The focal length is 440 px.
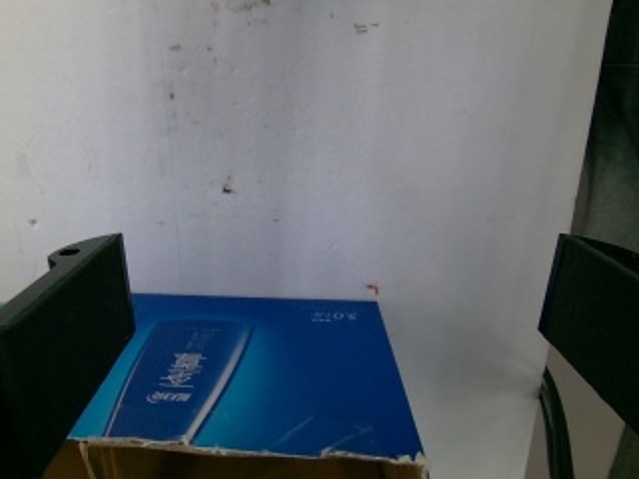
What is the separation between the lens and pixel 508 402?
1.240 ft

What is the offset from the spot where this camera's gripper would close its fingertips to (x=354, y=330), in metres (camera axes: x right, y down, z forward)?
(0.020, 0.055, 0.185)

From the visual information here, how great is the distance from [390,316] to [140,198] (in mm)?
215

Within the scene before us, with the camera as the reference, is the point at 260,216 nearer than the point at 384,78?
No

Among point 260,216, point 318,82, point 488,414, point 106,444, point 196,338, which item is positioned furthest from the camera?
point 488,414

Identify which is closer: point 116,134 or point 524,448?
point 116,134

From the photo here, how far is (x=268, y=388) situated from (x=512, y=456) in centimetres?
28.2

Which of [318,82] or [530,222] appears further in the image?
[530,222]

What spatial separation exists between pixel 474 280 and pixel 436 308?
37 millimetres

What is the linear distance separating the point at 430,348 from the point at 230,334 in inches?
6.69

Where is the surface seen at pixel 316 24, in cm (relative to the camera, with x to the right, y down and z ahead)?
(-0.2, -14.4, 29.0)

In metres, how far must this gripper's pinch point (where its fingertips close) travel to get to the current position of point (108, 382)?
0.178

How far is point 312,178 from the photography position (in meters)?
0.319

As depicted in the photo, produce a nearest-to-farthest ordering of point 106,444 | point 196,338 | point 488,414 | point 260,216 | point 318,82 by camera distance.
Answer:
point 106,444
point 196,338
point 318,82
point 260,216
point 488,414

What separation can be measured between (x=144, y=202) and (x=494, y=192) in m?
0.260

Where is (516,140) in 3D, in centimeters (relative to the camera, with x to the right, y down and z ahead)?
(14.0, -7.0, 31.5)

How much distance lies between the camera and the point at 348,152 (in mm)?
314

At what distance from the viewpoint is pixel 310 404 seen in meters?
0.220

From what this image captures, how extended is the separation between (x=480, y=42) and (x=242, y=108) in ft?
0.549

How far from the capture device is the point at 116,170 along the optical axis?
1.028ft

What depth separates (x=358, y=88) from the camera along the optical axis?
11.90 inches

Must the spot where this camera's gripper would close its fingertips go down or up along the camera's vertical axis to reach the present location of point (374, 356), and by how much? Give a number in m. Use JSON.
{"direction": "down", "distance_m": 0.064}

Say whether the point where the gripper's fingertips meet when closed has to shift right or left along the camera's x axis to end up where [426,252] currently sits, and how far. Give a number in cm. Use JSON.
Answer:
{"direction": "right", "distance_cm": 7.8}

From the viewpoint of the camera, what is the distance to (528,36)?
0.971 feet

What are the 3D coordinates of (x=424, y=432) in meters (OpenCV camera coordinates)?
(0.092, 0.170, 0.385)

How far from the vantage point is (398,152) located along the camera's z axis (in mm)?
315

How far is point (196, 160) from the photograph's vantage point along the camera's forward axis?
12.31 inches
